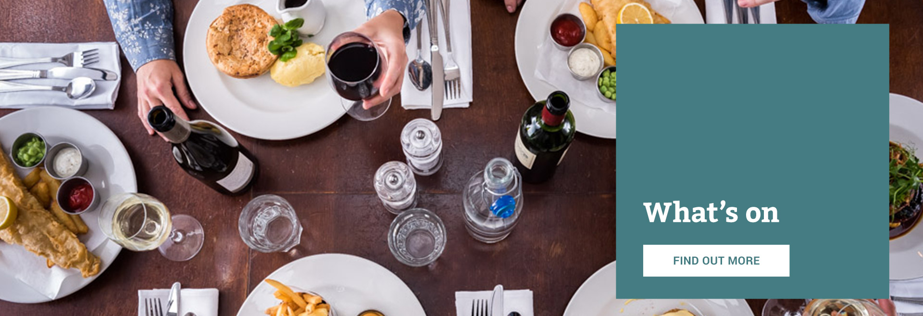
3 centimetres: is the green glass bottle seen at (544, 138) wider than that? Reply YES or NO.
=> YES
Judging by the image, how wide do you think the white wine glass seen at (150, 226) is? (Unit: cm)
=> 8.1 centimetres
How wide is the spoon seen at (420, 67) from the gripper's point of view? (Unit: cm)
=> That'd be about 4.0 centimetres.
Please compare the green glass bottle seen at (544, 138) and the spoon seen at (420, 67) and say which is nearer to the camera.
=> That would be the green glass bottle.
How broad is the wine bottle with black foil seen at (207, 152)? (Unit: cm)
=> My estimate is 8.6 centimetres.
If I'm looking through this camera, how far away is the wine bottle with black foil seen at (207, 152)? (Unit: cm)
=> 95.4 centimetres or so.
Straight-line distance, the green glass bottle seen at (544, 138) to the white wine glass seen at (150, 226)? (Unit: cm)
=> Looks like 61.5 centimetres.
